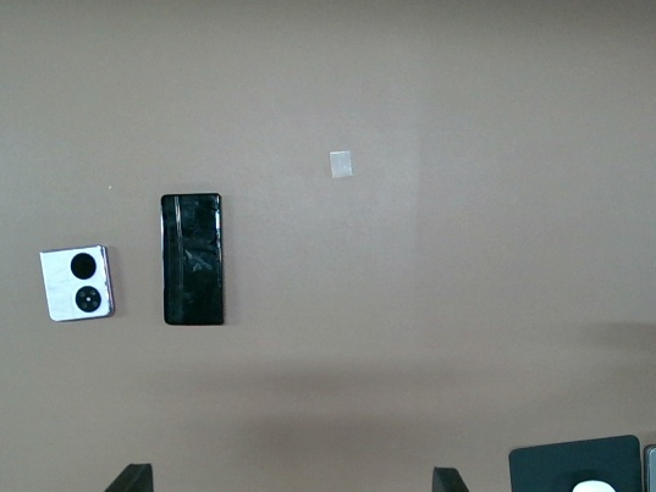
**Question:** To grasp the flip, what opening width is needed (inches)?
**Answer:** 3.2 inches

**Question:** The slab width (inches)?
**Answer:** 2.8 inches

**Question:** The slab — real length (inches)?
**Answer:** 6.2 inches

